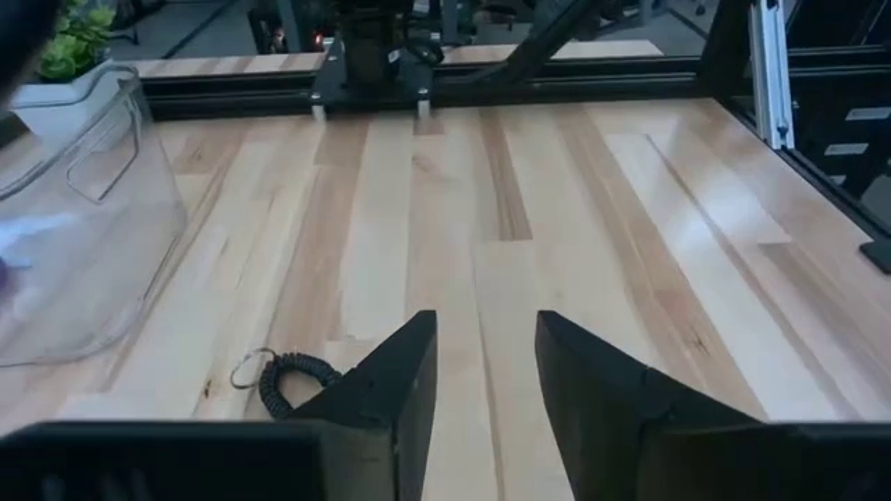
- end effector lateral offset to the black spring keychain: left by 95 millimeters
